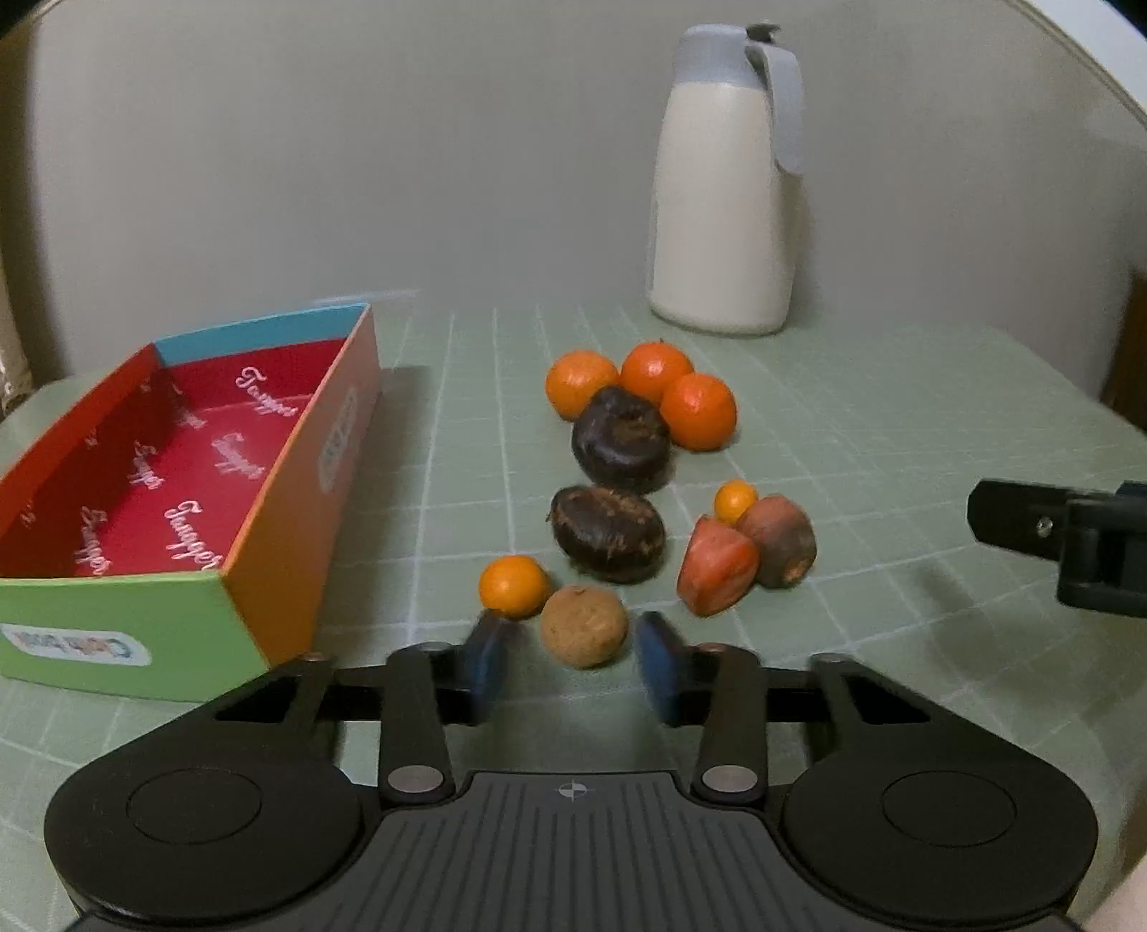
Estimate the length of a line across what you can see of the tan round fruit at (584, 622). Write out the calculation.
Actual size ~ 2.5 cm
Edges: (584, 586), (584, 669)
Size in pixels = 669 - 586 = 83 px
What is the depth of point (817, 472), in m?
0.252
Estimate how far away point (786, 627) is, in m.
0.173
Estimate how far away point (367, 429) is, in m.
0.275
